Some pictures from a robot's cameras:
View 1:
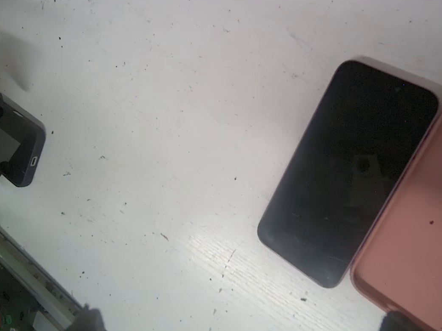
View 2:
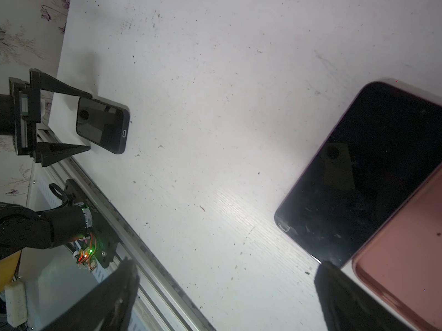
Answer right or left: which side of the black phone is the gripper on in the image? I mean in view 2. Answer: right
